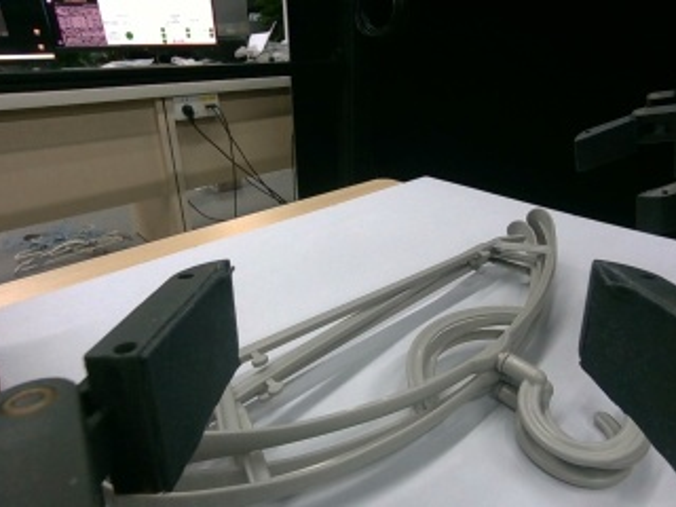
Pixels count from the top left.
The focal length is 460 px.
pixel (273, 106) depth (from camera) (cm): 191
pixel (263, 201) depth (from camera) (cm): 216
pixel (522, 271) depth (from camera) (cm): 43
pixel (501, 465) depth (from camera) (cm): 24
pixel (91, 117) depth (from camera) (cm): 152
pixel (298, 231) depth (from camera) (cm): 55
